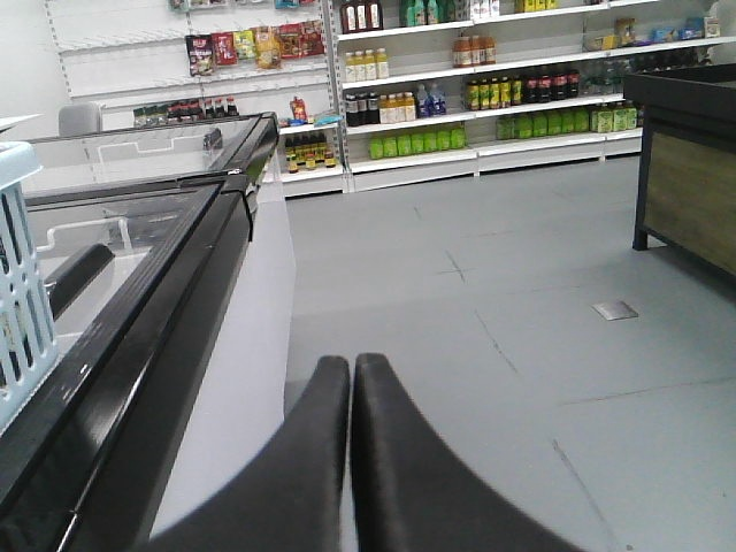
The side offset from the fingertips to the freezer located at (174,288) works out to 161 millimeters left.
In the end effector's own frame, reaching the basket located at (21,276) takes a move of 208 millimeters left, 78 millimeters down and 236 millimeters forward.
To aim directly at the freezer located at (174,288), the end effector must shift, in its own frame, down.
